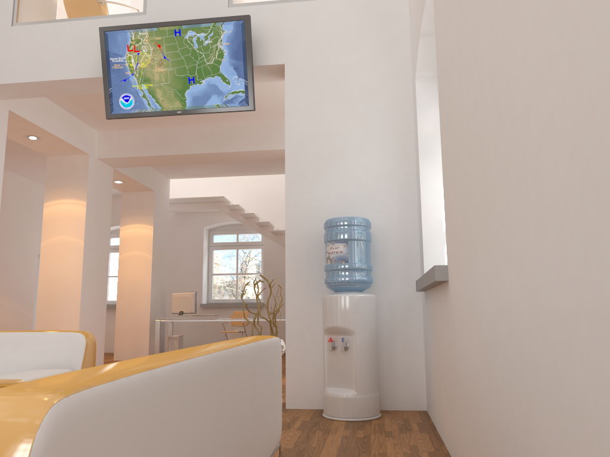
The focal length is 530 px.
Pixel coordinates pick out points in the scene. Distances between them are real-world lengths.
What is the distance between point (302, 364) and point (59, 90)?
11.9 ft

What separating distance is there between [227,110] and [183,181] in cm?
715

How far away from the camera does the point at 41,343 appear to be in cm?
346

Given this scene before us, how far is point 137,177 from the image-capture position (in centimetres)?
886

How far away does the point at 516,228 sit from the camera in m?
1.39

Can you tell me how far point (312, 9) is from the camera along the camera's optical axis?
4.82m

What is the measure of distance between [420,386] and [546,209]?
10.9ft

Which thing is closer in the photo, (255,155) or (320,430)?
(320,430)

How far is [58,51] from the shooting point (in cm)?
510

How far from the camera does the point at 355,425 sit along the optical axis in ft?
11.8

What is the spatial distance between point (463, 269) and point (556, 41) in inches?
52.1

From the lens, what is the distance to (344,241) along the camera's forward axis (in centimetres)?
400

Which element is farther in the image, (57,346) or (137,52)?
(137,52)

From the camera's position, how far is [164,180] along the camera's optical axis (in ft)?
32.9

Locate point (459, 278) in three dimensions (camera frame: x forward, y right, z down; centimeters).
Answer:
(235, 69, 22)

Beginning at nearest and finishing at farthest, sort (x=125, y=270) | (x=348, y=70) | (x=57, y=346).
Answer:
(x=57, y=346) < (x=348, y=70) < (x=125, y=270)

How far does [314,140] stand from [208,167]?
5.24 metres

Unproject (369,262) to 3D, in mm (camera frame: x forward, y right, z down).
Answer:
(4056, 492, 263)

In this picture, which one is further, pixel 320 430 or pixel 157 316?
pixel 157 316

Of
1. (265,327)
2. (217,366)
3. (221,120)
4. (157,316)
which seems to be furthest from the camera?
(265,327)

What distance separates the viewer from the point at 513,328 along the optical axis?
1456mm

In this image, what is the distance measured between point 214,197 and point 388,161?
6240 millimetres

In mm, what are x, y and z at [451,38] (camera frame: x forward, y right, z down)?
(2362, 657, -848)
